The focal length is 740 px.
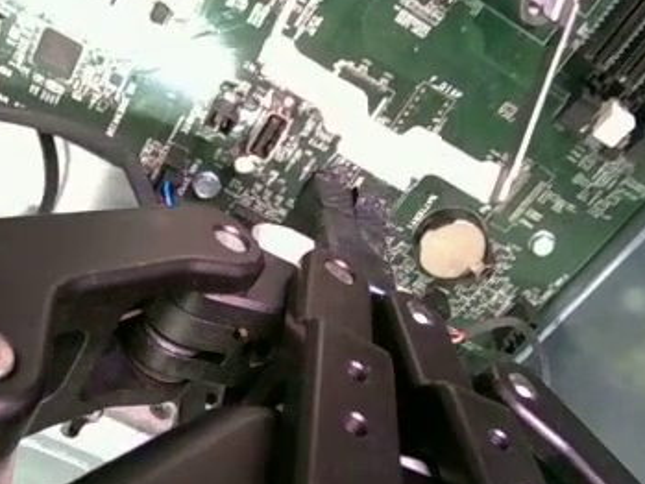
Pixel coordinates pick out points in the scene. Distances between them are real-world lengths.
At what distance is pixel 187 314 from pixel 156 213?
0.65 inches

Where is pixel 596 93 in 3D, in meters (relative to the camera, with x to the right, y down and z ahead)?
(0.066, -0.036, 0.184)

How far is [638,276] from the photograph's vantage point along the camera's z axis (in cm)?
21.0

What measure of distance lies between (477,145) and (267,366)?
0.117 m

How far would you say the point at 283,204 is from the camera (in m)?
0.216

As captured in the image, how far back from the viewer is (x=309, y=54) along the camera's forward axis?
19.4 centimetres

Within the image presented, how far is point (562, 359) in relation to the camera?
22.1cm

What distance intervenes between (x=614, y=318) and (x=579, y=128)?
0.055 meters

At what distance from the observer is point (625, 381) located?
19.4cm

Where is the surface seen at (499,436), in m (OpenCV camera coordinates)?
(0.023, 0.025, 0.096)

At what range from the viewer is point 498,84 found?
7.85 inches

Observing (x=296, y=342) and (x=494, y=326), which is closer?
(x=296, y=342)

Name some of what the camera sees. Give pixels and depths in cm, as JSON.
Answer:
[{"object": "coin battery", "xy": [450, 250], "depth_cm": 21.8}]

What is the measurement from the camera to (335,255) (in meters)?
0.128

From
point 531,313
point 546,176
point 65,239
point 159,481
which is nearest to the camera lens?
point 159,481

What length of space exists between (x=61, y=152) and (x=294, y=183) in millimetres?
72

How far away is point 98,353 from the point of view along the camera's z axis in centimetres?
10.1

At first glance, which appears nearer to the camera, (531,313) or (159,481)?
(159,481)
